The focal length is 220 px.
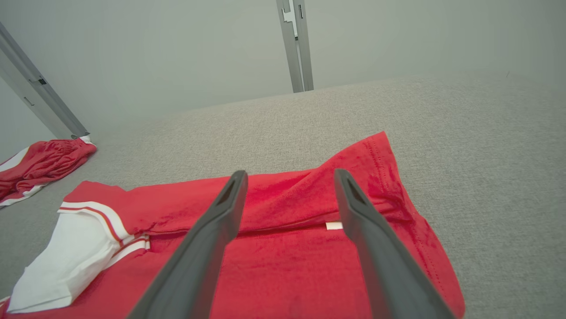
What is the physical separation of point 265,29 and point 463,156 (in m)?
0.639

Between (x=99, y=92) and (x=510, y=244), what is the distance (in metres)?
1.200

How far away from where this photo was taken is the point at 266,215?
0.212 metres

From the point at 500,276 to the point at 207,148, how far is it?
36.3 centimetres

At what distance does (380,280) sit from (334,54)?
2.460ft

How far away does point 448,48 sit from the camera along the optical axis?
25.43 inches

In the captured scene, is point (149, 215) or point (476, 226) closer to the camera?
point (476, 226)

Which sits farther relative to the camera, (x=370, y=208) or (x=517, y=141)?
(x=517, y=141)

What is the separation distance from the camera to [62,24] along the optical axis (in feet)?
2.295

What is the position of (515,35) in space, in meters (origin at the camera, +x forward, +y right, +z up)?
(0.598, 0.679, 0.361)

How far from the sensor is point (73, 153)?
408mm

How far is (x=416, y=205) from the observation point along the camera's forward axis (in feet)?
0.688

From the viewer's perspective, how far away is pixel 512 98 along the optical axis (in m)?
0.312

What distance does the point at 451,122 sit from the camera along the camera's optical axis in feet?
0.942

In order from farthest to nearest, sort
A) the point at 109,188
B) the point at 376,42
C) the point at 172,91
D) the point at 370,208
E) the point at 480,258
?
the point at 172,91, the point at 376,42, the point at 109,188, the point at 480,258, the point at 370,208

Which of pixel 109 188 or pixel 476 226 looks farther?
pixel 109 188

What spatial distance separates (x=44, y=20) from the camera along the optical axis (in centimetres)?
69.3

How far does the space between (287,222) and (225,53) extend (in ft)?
2.269

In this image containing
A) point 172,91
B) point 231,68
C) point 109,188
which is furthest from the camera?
point 172,91

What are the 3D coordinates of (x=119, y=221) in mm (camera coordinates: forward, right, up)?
(231, -176, -67)

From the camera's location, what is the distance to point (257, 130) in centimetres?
36.6

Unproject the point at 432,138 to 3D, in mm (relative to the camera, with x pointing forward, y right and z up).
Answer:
(270, 187, 26)

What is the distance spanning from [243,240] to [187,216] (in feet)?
0.226
